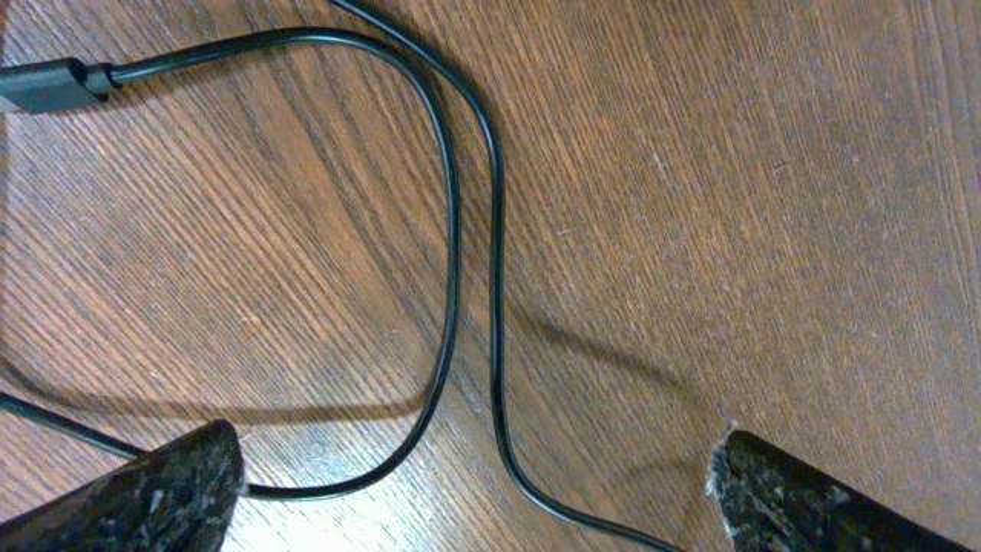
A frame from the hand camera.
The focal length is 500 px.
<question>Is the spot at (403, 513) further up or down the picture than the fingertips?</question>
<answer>down</answer>
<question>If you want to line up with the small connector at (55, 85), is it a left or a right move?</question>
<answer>left</answer>
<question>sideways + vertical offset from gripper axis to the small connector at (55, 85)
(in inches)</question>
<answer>3.6 in to the left, 2.5 in up</answer>
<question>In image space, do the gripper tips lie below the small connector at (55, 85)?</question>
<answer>yes</answer>
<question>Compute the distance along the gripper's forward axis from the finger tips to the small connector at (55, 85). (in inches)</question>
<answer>about 1.6 in</answer>
